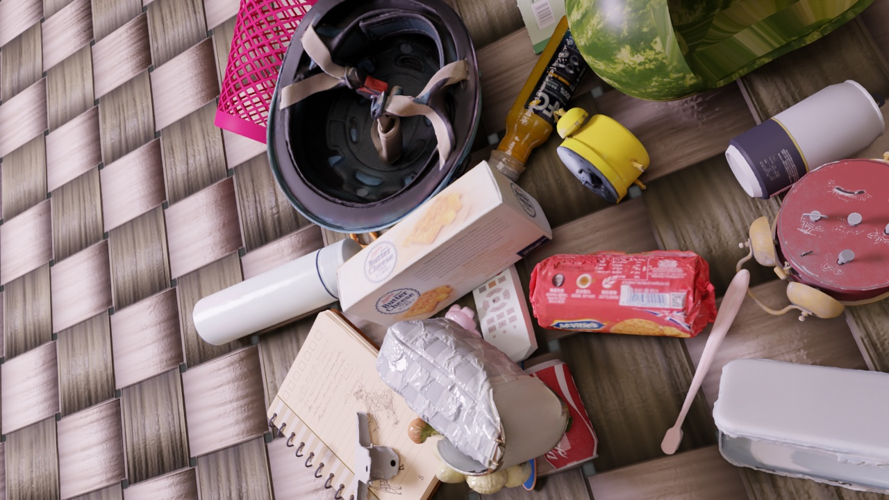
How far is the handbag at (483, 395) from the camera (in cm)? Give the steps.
Opposite edges: (389, 327), (554, 447)
Real span ≈ 18.9 cm
Span in the image = √((554 - 389)² + (447 - 327)²) = 204 px
Focal length ≈ 640 px
Depth = focal length × real span / span in the image = 640 × 18.9 / 204 = 59.3 cm
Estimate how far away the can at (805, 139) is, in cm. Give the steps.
Opposite edges: (735, 178), (876, 100)
Real span ≈ 14.4 cm
Span in the image = √((876 - 735)² + (178 - 100)²) = 161 px
Depth = focal length × real span / span in the image = 640 × 14.4 / 161 = 57.2 cm
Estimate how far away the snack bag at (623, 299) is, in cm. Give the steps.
Opposite edges: (529, 295), (716, 295)
Real span ≈ 17.8 cm
Span in the image = 716 - 529 = 187 px
Depth = focal length × real span / span in the image = 640 × 17.8 / 187 = 60.9 cm
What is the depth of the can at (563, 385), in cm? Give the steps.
Opposite edges: (537, 363), (571, 467)
Real span ≈ 10.5 cm
Span in the image = √((571 - 537)² + (467 - 363)²) = 109 px
Depth = focal length × real span / span in the image = 640 × 10.5 / 109 = 61.7 cm
